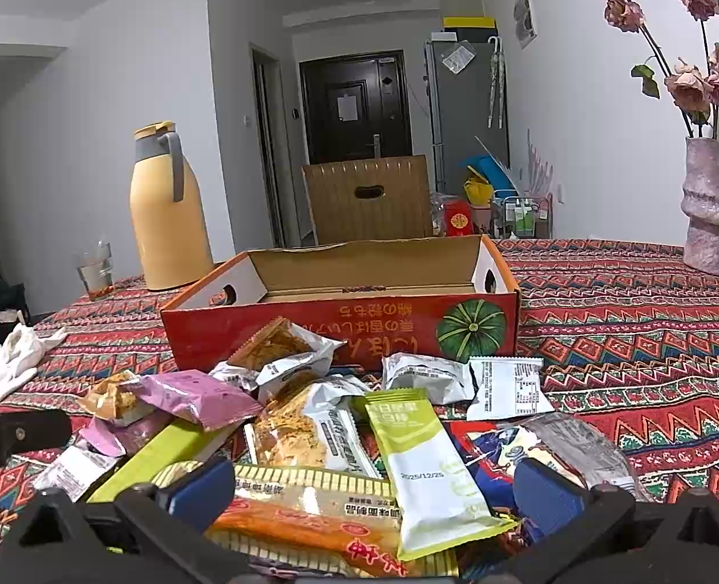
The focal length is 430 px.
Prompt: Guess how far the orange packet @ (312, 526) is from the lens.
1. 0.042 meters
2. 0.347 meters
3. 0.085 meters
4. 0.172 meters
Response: 4. 0.172 meters

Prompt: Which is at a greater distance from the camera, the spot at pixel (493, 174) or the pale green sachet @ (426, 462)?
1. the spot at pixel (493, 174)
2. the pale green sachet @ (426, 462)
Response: 1. the spot at pixel (493, 174)

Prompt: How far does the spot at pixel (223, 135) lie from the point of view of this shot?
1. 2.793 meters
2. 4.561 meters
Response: 1. 2.793 meters

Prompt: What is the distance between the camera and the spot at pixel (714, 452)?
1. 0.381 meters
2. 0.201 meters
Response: 2. 0.201 meters

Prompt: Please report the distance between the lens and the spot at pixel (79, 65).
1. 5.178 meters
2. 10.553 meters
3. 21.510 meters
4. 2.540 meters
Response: 4. 2.540 meters

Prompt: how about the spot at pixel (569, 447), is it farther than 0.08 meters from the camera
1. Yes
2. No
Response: 1. Yes

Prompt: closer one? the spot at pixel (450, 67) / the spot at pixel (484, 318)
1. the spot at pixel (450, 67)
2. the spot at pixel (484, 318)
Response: 2. the spot at pixel (484, 318)

